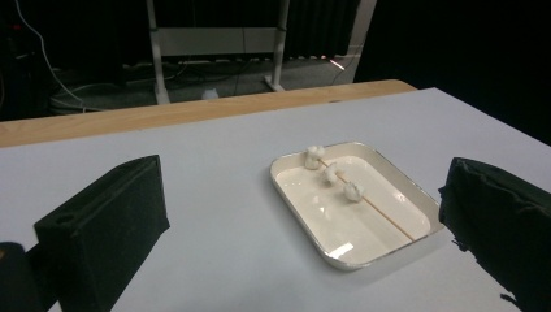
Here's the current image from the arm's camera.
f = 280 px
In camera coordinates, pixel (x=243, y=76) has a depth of 2057 mm.
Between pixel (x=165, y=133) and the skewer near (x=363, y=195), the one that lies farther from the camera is pixel (x=165, y=133).
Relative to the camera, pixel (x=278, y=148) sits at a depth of 372 mm.
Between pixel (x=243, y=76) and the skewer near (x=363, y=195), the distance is 1879 mm.
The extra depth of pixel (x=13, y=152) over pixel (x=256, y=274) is 78 mm.
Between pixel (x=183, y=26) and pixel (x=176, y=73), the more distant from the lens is pixel (x=176, y=73).
